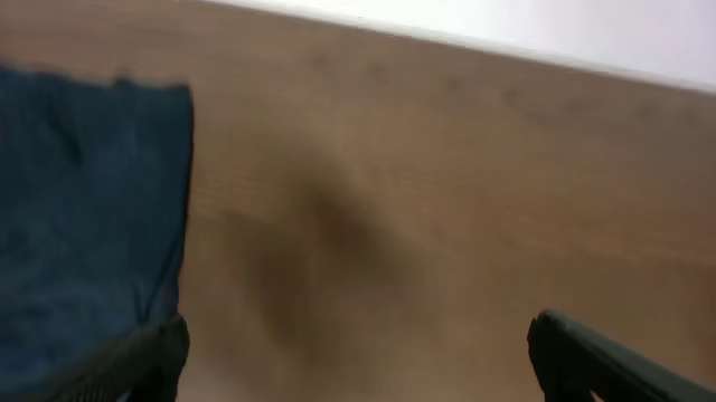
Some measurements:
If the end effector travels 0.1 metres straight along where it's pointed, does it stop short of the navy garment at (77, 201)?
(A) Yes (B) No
A

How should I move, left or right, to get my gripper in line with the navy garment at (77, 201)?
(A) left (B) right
A

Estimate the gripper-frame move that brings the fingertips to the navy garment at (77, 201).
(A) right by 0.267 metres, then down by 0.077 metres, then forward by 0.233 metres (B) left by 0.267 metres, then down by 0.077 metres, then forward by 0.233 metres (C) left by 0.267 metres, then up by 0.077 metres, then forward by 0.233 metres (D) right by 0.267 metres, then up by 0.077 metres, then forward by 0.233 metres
B

